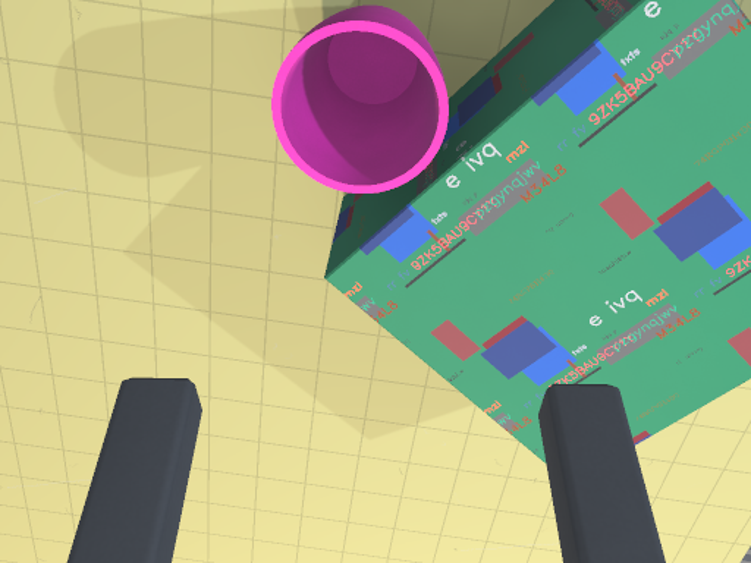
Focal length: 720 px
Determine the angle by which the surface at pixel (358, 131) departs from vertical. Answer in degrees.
9°
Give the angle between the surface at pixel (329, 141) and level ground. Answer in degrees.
84°
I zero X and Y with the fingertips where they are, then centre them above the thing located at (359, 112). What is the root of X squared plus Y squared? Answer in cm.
1.5 cm
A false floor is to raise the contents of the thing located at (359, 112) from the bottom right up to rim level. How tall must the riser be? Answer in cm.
6.7 cm
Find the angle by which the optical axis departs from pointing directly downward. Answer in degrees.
32°
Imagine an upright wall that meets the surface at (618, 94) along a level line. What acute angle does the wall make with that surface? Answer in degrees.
90°
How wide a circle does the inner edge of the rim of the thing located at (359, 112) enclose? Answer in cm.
5.4 cm
